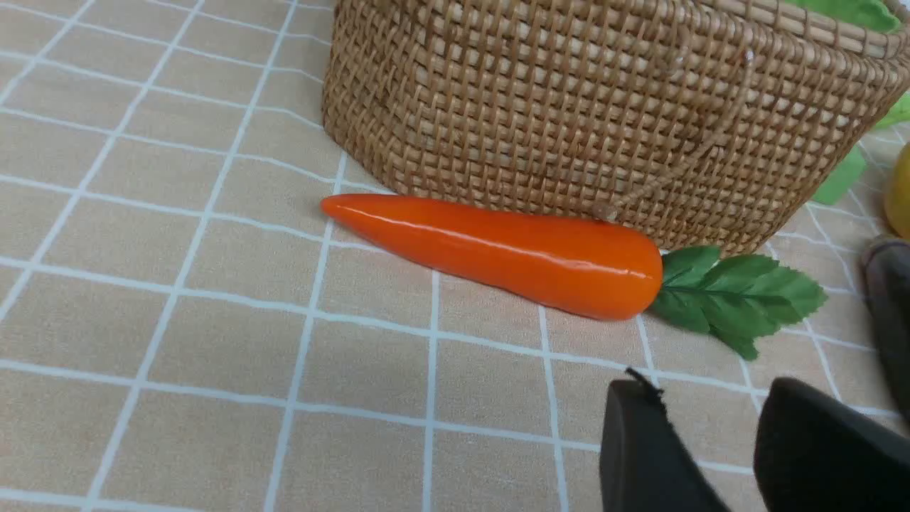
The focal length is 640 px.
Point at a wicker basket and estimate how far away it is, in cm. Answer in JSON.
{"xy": [665, 116], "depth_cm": 25.9}
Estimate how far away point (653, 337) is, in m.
0.29
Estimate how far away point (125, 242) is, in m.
0.24
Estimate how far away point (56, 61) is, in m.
0.30
